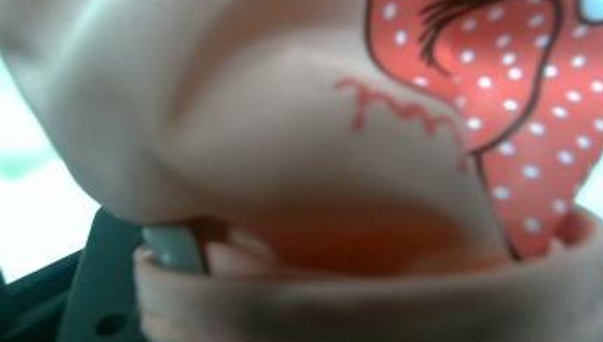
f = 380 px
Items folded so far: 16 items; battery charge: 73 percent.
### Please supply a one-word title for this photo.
Fabric

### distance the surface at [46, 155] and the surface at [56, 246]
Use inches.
The distance separating the surface at [46, 155] and the surface at [56, 246] is roughly 3.1 inches.

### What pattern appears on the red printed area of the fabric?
White polka dots

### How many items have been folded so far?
So far, 16 items have been folded.

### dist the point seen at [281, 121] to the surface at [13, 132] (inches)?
In the real scene, the point seen at [281, 121] and the surface at [13, 132] are separated by 13.9 inches, point to point.

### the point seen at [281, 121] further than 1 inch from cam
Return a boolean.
true

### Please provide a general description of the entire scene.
The photo is a blurry close-up of pale pink fabric bearing a printed design in red with dark outlines. A fold or band of similar fabric crosses the lower part of the view, and a dark object with a round hole is visible at the lower left. The background at the left edge is very bright.

